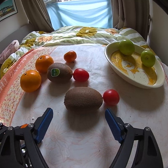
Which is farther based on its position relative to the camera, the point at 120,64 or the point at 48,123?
the point at 120,64

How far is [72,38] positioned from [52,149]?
883 mm

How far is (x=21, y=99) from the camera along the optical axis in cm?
16.7

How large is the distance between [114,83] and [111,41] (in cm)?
62.8

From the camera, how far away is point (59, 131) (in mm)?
120

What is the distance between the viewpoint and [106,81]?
6.98 inches

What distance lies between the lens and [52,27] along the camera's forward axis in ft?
3.823

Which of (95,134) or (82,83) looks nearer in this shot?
(95,134)

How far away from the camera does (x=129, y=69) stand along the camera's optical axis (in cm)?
18.6

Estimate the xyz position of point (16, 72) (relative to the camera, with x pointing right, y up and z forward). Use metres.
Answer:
(-0.296, 0.059, 0.254)

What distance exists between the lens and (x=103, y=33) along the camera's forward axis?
0.670m

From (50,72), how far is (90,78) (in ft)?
0.299

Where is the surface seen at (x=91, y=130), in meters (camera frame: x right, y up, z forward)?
(0.013, -0.079, 0.118)

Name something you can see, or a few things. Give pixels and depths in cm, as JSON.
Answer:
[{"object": "plain kiwi", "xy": [83, 98], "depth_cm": 11.9}, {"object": "stickered kiwi", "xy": [59, 72], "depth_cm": 16.0}, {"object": "flowered quilt", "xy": [78, 35], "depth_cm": 78.8}, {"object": "duck dish", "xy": [135, 82], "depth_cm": 13.1}]

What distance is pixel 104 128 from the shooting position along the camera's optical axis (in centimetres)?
11.8

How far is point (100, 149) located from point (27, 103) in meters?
0.193

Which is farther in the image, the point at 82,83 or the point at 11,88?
the point at 11,88

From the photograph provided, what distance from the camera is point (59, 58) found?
0.836 feet
